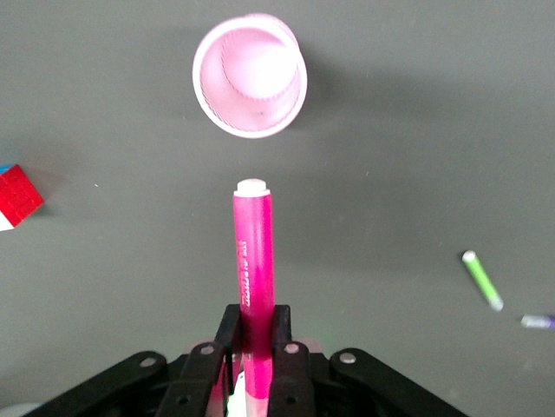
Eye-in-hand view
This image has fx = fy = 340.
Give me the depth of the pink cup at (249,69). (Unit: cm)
34.7 centimeters.
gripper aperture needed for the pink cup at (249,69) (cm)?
8.9 centimeters.
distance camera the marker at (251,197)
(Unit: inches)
5.3 inches.
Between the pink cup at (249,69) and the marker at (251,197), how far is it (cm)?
25.7 centimeters.
